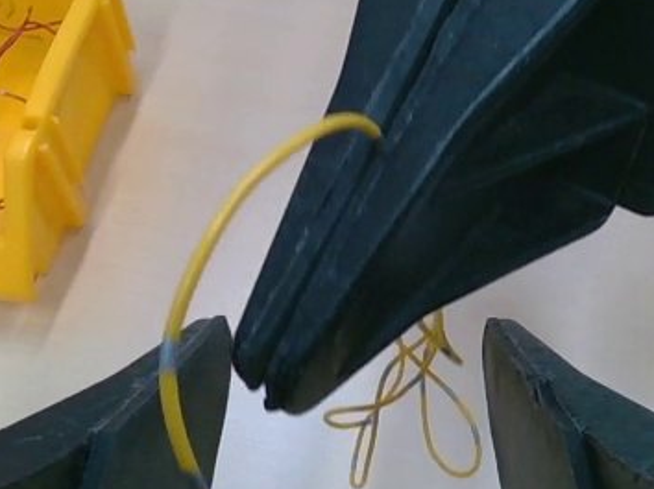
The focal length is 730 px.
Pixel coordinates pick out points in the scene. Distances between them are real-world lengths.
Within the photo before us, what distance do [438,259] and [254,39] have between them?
357 mm

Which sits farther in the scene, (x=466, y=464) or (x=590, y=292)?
(x=590, y=292)

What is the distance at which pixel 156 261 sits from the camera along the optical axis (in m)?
0.36

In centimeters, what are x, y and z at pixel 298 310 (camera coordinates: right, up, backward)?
(-0.4, -0.9, -9.7)

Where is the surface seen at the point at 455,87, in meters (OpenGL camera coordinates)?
(0.017, 0.020, -0.092)

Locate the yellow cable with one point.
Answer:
(204, 261)

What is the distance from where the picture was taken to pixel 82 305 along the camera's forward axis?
0.35 m

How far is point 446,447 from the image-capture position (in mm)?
319

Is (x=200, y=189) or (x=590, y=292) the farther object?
(x=200, y=189)

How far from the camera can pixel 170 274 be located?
1.179 feet

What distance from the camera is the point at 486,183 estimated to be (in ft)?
0.36

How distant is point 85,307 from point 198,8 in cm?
20.7

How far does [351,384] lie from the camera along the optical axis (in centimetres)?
33.3

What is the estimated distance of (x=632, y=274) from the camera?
1.205 ft

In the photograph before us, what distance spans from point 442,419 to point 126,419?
25.2 cm

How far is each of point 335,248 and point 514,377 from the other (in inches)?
1.48

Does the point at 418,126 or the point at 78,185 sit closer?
the point at 418,126

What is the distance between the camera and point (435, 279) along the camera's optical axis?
0.12 metres
